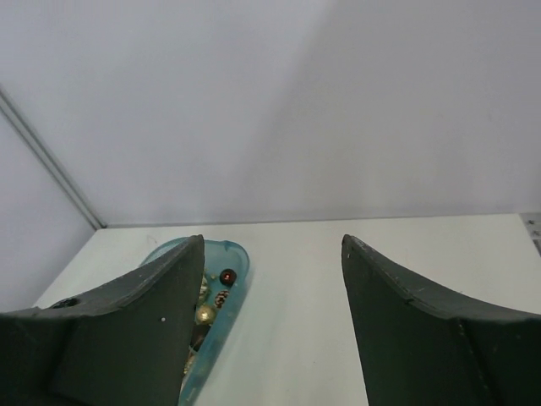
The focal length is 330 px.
1. which is deeper point (409, 77) or point (270, 198)
point (270, 198)
2. Range to point (281, 54)? (in centimetres) Roughly is fine.
58
3. What distance separates point (4, 148) from the camera? (in centimetres) Roughly is fine.
81
4. Along the viewing direction, how far away is point (236, 194)? (in centimetres) Roughly is fine.
82
5. Tell me how far into the scene point (72, 152) sits, measured from the camera. (in centimetres) Roughly is fine.
86
6. Between point (281, 54) and point (72, 152), what's the distance? (in centimetres) Roughly is fine.
63
7. What's the distance from my viewpoint to point (180, 217)? (in centimetres) Roughly is fine.
93
8. How far do you reckon point (180, 217) is from point (4, 148)? (in centimetres) Roughly is fine.
46
